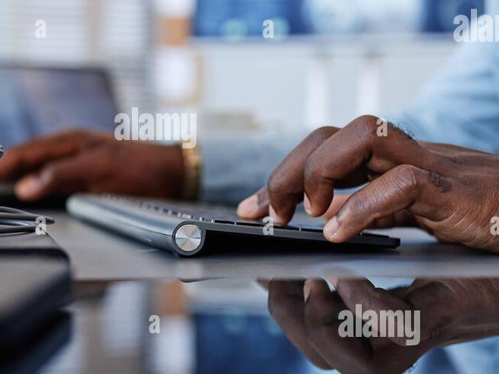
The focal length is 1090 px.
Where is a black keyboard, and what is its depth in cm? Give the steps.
Position in the image: (203, 226)
Edges: (67, 208), (398, 244)
Size in the image = √((398 - 67)² + (244 - 208)²) = 333 px
Actual size ≈ 17.8 cm
Distance = focal length × actual size / size in the image = 1090 × 17.8 / 333 = 58.3 cm
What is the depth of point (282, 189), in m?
0.626
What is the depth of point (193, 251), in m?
0.559
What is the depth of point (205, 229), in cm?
55.2
